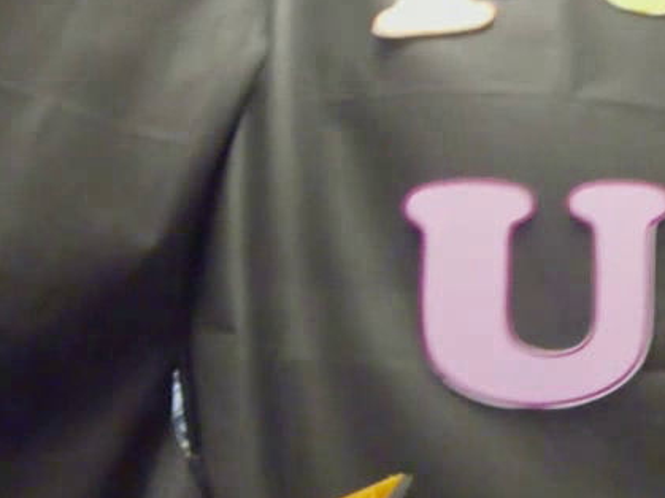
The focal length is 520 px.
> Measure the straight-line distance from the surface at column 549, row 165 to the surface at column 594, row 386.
The straight-line distance between the surface at column 549, row 165 and the surface at column 594, row 386 is 28.9 cm.
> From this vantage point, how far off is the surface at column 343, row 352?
Relative to the camera, the surface at column 343, row 352 sits at a depth of 56.8 cm.
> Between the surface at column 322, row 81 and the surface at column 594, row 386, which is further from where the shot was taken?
Seen from the camera, of the surface at column 594, row 386 and the surface at column 322, row 81 the further one is the surface at column 322, row 81.
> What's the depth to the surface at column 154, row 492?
The distance from the camera to the surface at column 154, row 492 is 50.7 cm.
